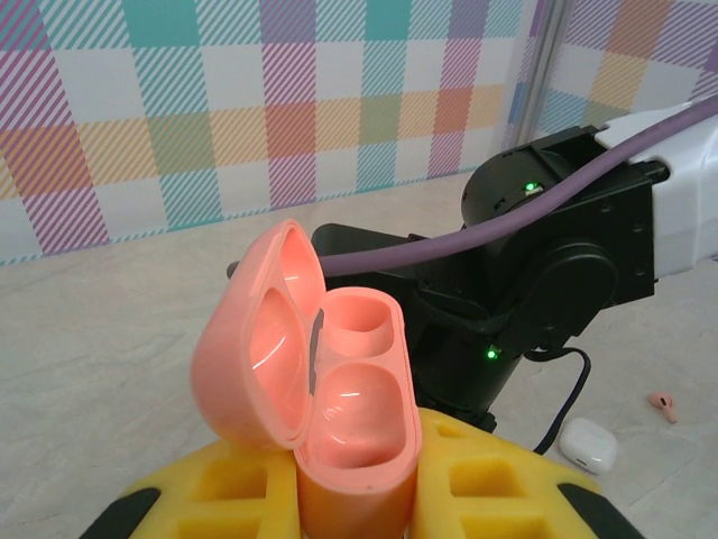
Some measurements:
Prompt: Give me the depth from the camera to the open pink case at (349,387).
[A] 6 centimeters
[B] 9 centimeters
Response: [B] 9 centimeters

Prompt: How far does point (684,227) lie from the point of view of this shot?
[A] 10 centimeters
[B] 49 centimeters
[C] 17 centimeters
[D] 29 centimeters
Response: [C] 17 centimeters

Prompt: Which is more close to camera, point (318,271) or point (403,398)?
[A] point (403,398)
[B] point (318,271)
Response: [A] point (403,398)

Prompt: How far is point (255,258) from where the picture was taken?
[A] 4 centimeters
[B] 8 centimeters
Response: [B] 8 centimeters

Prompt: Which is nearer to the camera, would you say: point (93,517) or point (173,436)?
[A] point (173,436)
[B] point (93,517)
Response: [B] point (93,517)

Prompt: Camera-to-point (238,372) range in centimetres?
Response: 6 centimeters

